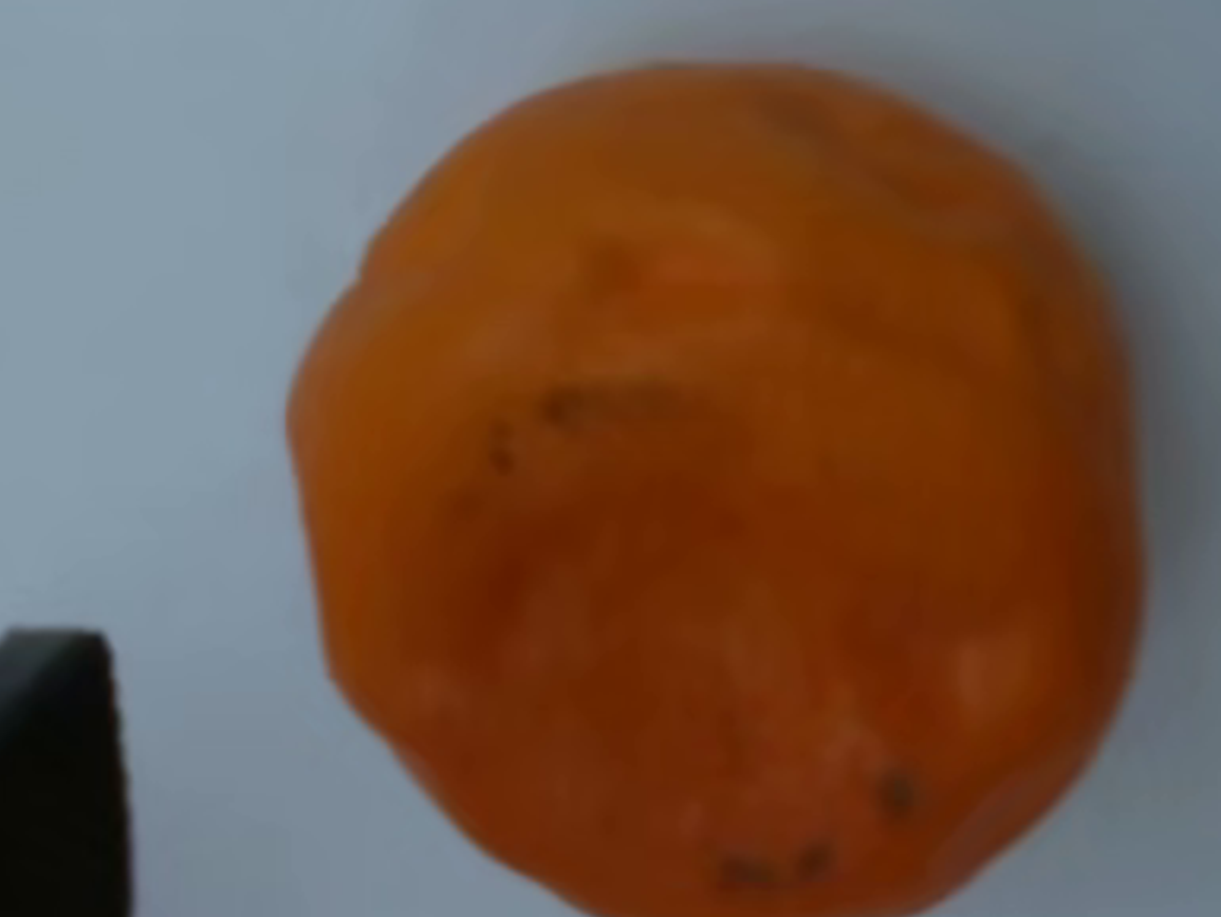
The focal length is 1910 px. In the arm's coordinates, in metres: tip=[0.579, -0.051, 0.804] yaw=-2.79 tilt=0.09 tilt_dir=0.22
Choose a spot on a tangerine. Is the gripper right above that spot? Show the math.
Tangerine: pixel (724, 493)
Spot straight below the gripper: (781, 520)
Offset right in the image ≈ -0.004 m
Offset up in the image ≈ 0.001 m
Image right, in the arm's axes = (cos(yaw), sin(yaw)) = (cos(-2.79), sin(-2.79)) = (-0.939, -0.344)
Image up, in the arm's axes = (-sin(yaw), cos(yaw)) = (0.344, -0.939)
Move = offset right · image right + offset up · image up = -0.004 · (-0.939, -0.344) + 0.001 · (0.344, -0.939) = (0.004, 0.000) m
Goal = tip + move = (0.579, -0.051) + (0.004, 0.000) = (0.583, -0.051) m
Length of the move = √(0.004² + 0.000²) = 0.004 m
Lined up (within 0.02 m)? 0.004 < 0.02, so yes
